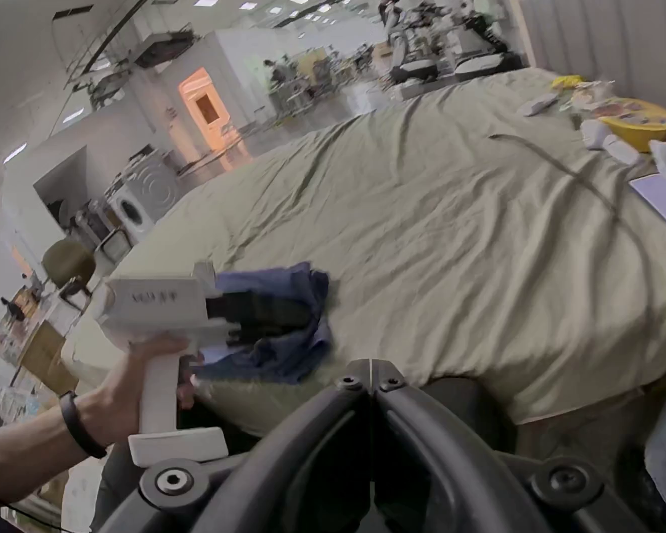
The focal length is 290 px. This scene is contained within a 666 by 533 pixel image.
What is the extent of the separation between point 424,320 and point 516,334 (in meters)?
0.10

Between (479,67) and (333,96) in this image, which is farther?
(333,96)

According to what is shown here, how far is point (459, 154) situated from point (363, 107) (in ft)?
12.61

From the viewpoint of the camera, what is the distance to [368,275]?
14.93 inches

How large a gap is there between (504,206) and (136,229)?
136.86 inches

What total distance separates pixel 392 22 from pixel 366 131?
3.62m

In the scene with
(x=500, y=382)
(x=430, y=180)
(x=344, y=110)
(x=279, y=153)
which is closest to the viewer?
(x=500, y=382)

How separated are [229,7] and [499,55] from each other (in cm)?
735.4

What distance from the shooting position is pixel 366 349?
0.30 m

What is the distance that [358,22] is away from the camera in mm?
5238

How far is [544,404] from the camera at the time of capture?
0.701ft

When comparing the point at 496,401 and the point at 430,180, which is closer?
the point at 496,401

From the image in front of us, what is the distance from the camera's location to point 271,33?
573.9 cm

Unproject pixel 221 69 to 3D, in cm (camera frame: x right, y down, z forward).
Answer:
(-303.9, -487.9, 580.0)

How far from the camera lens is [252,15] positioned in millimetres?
5420

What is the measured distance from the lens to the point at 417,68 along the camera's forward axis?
123.48 inches

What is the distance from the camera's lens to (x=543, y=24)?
0.55 m

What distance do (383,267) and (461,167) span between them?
0.27 meters

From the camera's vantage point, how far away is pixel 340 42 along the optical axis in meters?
5.66

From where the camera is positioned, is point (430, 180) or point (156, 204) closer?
point (430, 180)

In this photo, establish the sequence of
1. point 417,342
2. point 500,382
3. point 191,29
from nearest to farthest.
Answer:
point 500,382, point 417,342, point 191,29

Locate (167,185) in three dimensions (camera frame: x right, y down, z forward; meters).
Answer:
(-1.826, -0.826, 2.713)

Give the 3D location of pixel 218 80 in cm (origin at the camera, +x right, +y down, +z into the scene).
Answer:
(-314.3, -468.7, 602.3)
